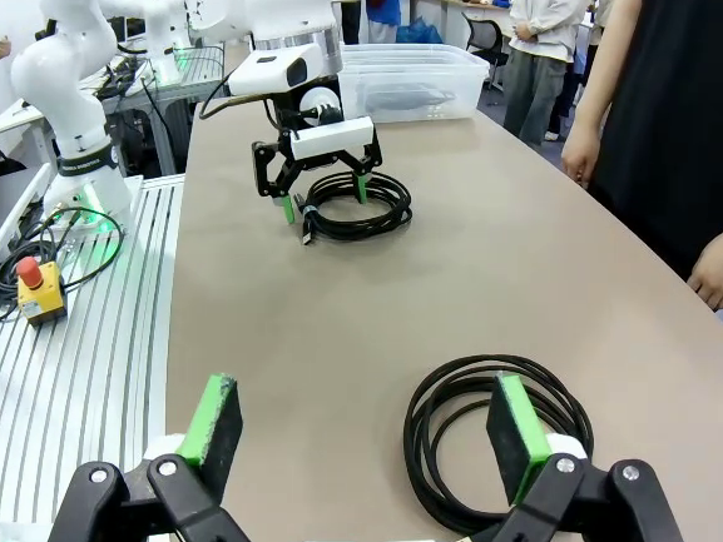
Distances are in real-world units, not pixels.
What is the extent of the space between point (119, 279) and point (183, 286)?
32.2 cm

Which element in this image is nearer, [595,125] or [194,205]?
[194,205]

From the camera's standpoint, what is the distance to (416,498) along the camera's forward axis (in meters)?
0.29

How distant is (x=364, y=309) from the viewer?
44.1 centimetres

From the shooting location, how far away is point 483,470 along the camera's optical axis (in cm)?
30.7

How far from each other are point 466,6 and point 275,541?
3883mm

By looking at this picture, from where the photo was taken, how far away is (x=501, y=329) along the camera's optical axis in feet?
1.38

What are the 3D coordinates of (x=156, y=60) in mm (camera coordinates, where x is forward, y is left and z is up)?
(1629, 856, 886)

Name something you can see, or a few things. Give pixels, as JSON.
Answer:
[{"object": "clear bin", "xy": [410, 80]}]

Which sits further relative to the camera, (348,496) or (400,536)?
(348,496)

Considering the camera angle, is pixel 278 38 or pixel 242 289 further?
pixel 242 289

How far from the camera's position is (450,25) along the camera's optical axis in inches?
142.52

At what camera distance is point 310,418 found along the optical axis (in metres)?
0.34

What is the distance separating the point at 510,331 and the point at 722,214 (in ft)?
1.58

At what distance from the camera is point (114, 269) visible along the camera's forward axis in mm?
721

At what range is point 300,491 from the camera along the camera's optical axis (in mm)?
295

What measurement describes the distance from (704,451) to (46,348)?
32.76 inches

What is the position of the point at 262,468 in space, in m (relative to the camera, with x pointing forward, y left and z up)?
(0.307, 0.072, -0.145)
